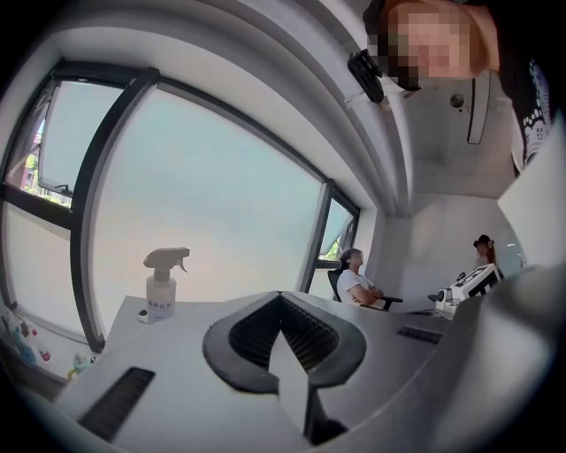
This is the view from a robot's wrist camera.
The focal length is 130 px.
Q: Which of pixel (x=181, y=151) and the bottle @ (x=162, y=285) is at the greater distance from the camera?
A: pixel (x=181, y=151)
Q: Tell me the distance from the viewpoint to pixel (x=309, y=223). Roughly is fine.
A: 1.3 meters
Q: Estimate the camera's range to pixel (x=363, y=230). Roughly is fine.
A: 1.7 meters
